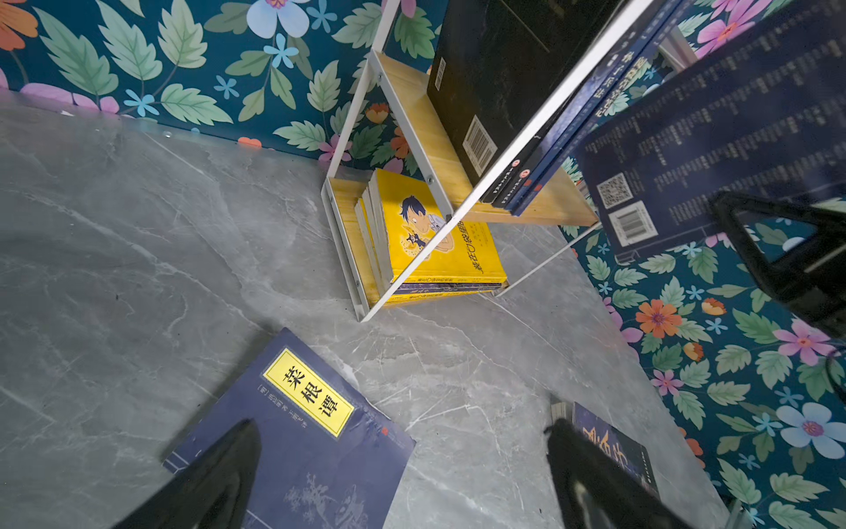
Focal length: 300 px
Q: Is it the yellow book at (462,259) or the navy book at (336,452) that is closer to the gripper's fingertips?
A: navy book
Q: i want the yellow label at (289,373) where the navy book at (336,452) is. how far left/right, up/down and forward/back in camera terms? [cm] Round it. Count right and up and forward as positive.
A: [5, -7, -1]
